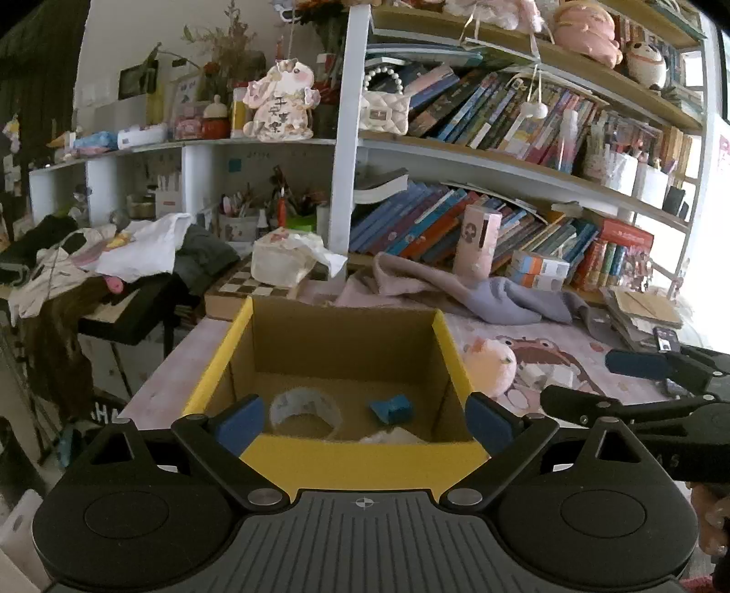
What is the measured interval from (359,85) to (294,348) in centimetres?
51.5

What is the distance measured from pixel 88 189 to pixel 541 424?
118.9 cm

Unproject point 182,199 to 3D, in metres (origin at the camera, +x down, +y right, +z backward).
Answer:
(-0.301, -0.476, -0.751)

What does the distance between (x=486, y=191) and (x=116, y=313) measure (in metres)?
0.84

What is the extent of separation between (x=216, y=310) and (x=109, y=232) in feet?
1.37

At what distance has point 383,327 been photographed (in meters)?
0.42

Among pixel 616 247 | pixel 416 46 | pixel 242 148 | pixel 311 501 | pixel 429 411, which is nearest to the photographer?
pixel 311 501

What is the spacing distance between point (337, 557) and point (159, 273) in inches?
28.27

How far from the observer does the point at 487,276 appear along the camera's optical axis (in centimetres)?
74.1

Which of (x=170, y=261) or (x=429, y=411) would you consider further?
(x=170, y=261)

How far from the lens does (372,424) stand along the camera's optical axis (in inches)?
15.53

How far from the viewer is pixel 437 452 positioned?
0.23 meters

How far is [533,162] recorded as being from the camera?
676 mm

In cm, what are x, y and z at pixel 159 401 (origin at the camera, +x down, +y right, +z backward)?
(11.2, -26.9, -37.5)

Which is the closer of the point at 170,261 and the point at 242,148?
the point at 170,261

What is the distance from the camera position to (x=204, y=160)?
0.79m

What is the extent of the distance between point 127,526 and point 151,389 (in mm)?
433

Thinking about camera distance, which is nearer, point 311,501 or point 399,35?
point 311,501

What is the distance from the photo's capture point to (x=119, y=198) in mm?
886

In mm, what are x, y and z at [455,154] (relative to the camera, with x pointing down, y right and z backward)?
(-380, 209, -724)

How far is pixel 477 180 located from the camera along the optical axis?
33.43 inches

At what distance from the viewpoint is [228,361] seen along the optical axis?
1.049ft

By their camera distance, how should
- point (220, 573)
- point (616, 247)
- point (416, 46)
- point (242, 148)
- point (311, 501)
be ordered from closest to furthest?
point (220, 573), point (311, 501), point (416, 46), point (616, 247), point (242, 148)
